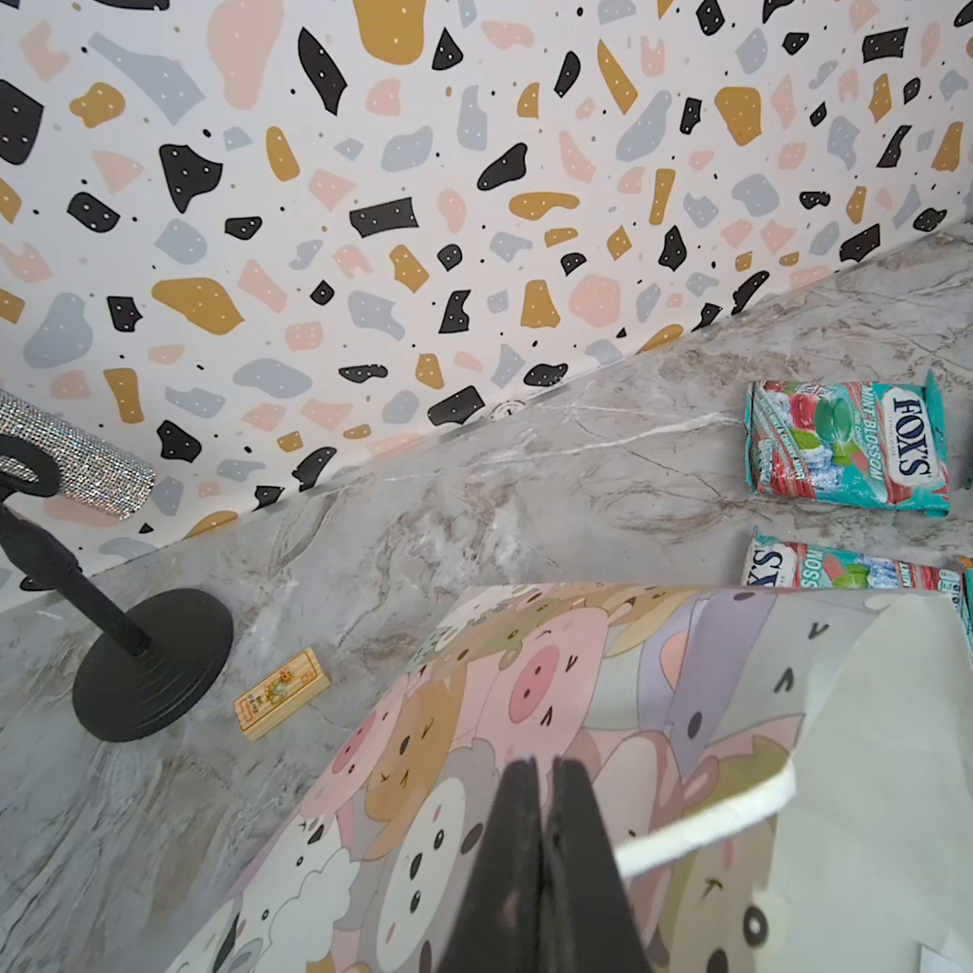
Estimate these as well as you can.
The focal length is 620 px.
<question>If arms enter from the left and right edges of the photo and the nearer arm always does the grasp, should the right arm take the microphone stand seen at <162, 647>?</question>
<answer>no</answer>
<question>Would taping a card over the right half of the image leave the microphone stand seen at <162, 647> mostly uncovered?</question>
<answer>yes</answer>
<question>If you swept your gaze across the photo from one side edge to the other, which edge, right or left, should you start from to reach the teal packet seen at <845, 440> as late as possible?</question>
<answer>left</answer>
